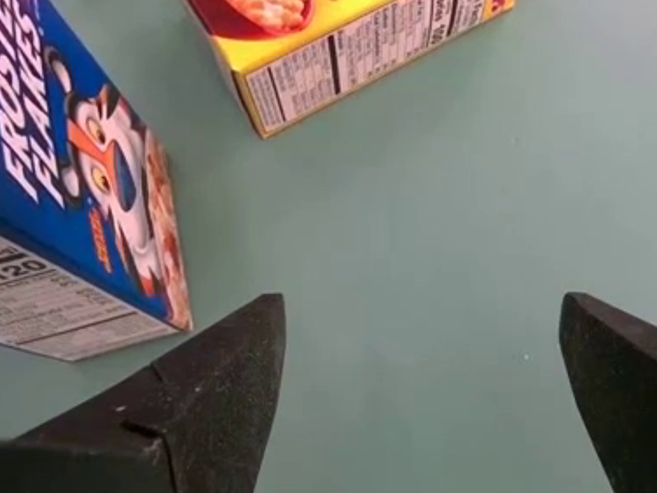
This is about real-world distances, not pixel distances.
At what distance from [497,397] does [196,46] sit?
0.584ft

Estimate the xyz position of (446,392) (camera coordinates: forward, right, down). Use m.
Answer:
(0.179, 0.037, 0.046)

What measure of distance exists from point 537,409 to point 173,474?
0.138 metres

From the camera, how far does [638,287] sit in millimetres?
183

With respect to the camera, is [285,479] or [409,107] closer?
[285,479]

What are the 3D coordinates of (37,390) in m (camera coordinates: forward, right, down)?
(0.195, -0.093, 0.046)

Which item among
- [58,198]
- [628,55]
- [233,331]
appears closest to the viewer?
[233,331]

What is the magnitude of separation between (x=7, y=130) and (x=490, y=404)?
14.6 cm

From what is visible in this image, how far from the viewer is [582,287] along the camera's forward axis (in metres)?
0.185

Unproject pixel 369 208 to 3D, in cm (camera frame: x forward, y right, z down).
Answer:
(20.4, 1.5, -1.3)

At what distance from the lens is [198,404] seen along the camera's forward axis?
0.232 feet

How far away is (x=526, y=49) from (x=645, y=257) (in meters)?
0.094

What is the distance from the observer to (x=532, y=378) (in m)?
0.177

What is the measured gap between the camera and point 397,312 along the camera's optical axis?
0.190 m

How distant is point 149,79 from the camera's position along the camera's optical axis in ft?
0.770

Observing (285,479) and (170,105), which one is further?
(170,105)

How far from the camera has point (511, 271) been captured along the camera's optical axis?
0.624 ft

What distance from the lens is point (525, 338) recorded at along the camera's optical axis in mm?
182

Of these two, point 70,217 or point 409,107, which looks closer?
point 70,217

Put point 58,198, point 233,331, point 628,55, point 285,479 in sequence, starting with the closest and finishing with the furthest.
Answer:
point 233,331, point 58,198, point 285,479, point 628,55

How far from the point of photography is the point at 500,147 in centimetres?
20.7

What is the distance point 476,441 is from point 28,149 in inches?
5.55

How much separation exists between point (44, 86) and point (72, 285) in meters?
0.045
